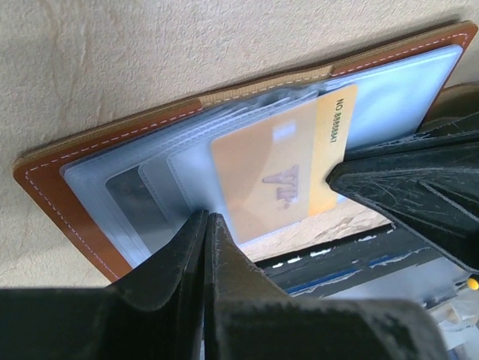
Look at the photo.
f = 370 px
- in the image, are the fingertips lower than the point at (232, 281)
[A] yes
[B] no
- B
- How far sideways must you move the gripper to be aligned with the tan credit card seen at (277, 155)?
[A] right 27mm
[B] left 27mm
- A
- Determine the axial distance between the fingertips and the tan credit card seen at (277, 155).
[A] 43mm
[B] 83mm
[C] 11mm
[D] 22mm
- C
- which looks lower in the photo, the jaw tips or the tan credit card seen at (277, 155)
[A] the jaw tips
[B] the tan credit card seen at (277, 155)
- A
